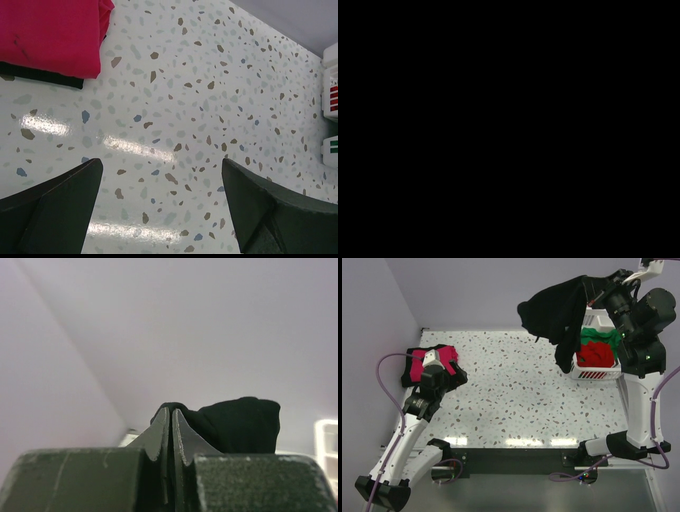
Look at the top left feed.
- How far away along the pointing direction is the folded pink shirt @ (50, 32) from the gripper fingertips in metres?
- 0.205 m
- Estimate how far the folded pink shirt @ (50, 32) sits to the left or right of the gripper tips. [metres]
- left: 0.157 m
